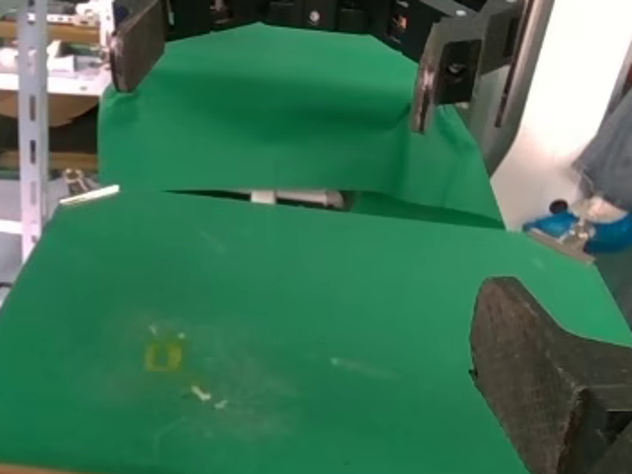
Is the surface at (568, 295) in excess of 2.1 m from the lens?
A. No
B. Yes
A
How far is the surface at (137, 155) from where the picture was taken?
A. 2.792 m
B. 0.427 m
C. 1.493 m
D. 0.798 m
C
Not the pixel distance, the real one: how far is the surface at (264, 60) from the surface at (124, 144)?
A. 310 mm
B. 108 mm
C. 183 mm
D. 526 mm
A
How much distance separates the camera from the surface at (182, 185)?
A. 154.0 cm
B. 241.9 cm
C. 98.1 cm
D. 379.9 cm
A
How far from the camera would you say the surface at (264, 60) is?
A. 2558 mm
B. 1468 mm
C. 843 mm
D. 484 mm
B
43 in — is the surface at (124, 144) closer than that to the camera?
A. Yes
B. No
B
